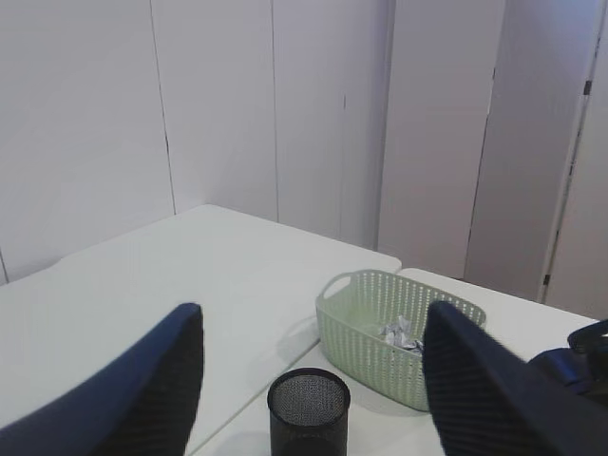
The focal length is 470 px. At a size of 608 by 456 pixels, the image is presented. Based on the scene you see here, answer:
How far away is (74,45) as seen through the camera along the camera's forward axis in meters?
0.956

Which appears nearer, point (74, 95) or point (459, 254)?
point (74, 95)

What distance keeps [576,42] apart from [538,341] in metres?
1.298

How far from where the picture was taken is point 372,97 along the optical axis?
6.496 feet

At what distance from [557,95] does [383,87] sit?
2.203 feet

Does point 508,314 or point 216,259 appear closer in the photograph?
point 508,314

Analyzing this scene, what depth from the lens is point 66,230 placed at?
3.416ft

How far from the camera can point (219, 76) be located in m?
1.285

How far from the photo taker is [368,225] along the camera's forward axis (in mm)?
2227

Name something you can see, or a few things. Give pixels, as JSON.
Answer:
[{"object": "black mesh pen holder", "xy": [308, 411]}, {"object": "basket", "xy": [394, 336]}]

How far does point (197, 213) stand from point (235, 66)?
0.426m

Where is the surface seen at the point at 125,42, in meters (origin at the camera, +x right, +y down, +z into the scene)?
(-0.396, -0.379, 1.043)

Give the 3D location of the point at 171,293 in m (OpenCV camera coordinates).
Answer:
(-0.258, 0.153, 0.905)

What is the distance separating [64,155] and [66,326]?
377mm

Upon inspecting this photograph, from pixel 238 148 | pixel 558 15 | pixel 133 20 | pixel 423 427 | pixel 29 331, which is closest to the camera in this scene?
pixel 423 427

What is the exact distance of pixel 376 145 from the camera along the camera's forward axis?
6.916 feet

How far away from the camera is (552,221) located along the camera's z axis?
5.867 feet

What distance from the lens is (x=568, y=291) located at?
5.982 feet
